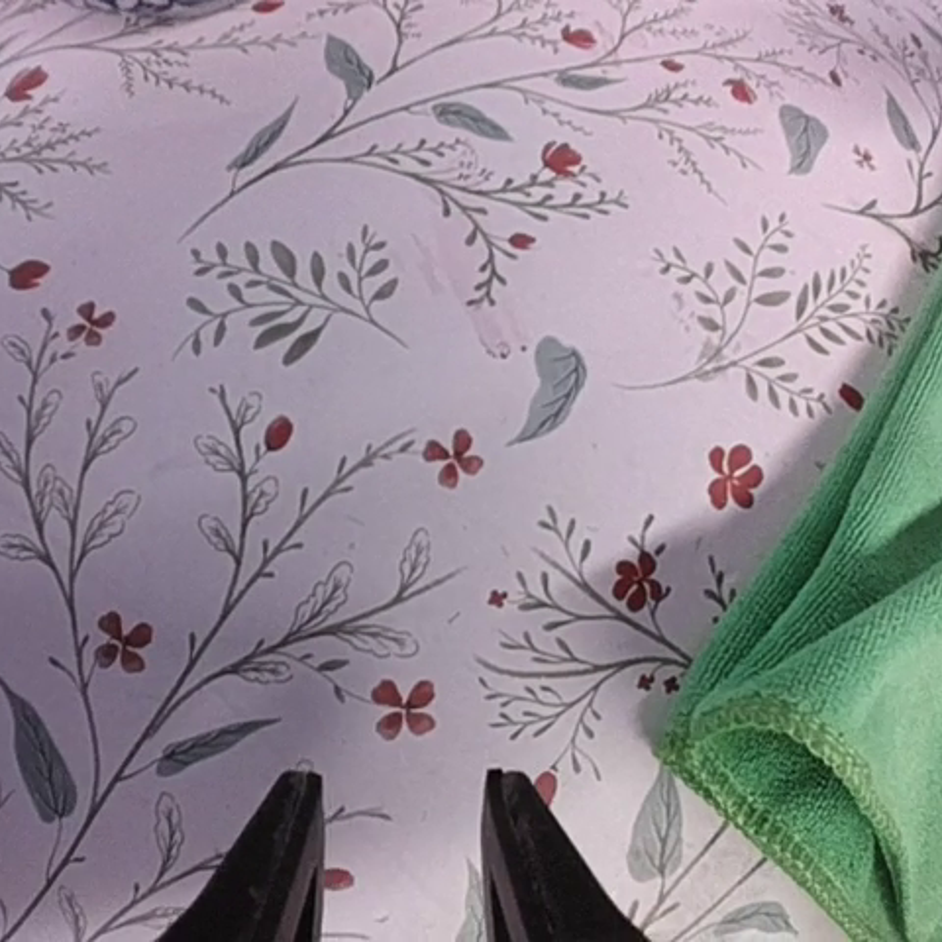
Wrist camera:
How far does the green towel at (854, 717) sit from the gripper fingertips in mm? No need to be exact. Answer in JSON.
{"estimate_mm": 81}
